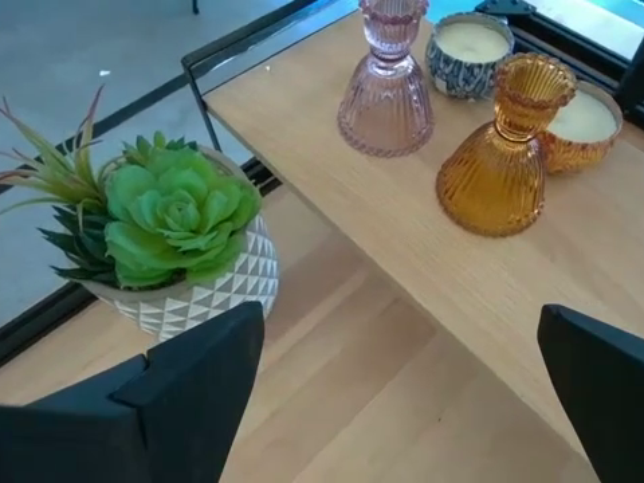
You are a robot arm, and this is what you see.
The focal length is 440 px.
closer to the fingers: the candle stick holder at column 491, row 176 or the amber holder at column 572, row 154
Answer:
The candle stick holder, it's closer.
